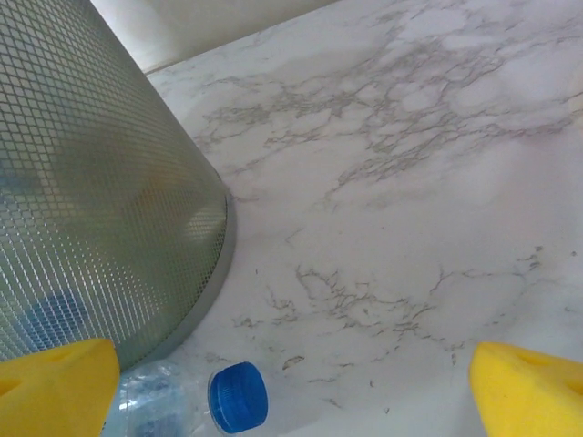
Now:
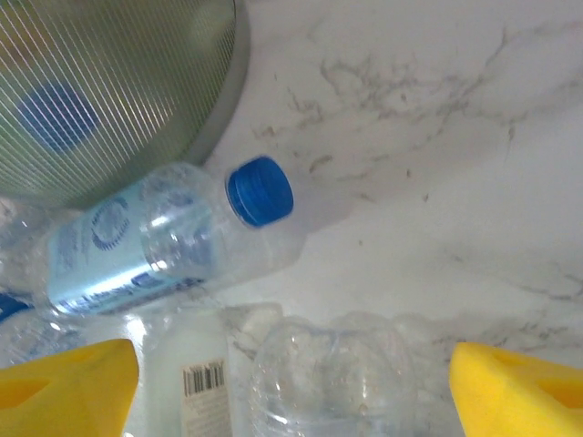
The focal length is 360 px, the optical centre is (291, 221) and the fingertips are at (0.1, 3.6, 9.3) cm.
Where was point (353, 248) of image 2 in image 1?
out of view
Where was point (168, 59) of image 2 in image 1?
[162, 261]
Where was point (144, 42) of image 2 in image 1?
[140, 249]
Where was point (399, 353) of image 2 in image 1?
out of view
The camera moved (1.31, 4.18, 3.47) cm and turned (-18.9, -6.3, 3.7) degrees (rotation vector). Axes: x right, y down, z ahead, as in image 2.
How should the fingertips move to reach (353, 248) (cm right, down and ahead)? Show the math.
In image 1: out of view, so can't triangulate
Depth ≈ 17.9 cm
Right of the camera = (x - centre x) × depth / focal length = (353 - 291) × 17.9 / 360 = 3.1 cm
Down from the camera = (y - centre y) × depth / focal length = (248 - 221) × 17.9 / 360 = 1.3 cm
From the fingertips = (right, down, depth) - fingertips = (3.1, 1.3, 17.9) - (0.1, 3.6, 9.3) = (3.0, -2.3, 8.6) cm
Is that point where the fingertips would close? no
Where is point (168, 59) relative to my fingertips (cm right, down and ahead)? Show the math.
In image 1: (162, 261)
Lens distortion: small
With the camera's turn undone = (162, 261) rotated by (18.9, 6.3, -3.7) degrees = (203, 148)
Disparity in y = 148 - 59 = 89 px
Pixels from centre = 148 - 221 = -73 px
Depth = (focal length × move down - pixels from centre × move ahead) / disparity = (360 × 4.18 - (-73) × 3.47) / 89 = (1504.8 - (-253.31)) / 89 = 1758.11 / 89 = 19.8 cm
Right of the camera ≈ -6.8 cm
Down from the camera ≈ -9.0 cm
From the fingertips = (right, down, depth) - fingertips = (-6.8, -9.0, 19.8) - (0.1, 3.6, 9.3) = (-6.9, -12.6, 10.5) cm
Is that point where the fingertips would close? no
